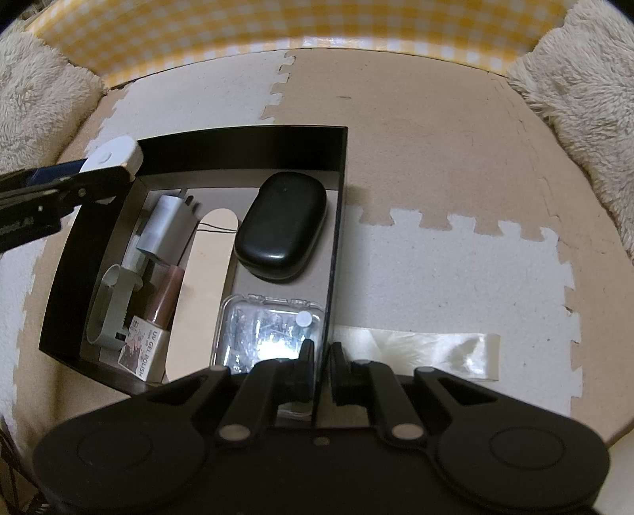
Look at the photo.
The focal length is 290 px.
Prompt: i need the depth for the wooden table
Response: This image doesn't seem to have a wooden table in it.

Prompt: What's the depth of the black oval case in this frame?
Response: 18.7 cm or so.

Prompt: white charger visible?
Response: Yes.

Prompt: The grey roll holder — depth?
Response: Estimated at 16.9 cm.

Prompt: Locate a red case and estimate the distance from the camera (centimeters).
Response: This photo doesn't show any red case.

